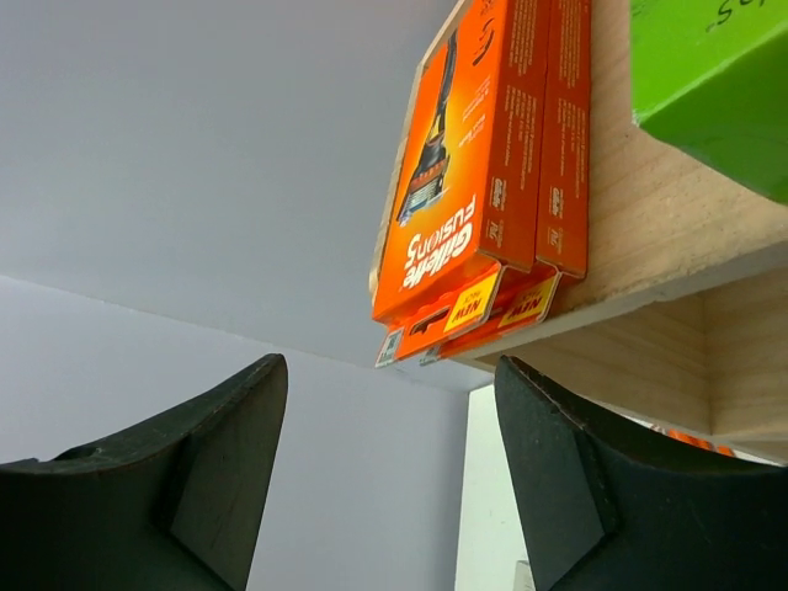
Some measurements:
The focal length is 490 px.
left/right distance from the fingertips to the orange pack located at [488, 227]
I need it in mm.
38 millimetres to the right

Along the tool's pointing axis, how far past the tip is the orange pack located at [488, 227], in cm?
around 5.0 centimetres

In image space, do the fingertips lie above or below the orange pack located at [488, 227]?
below

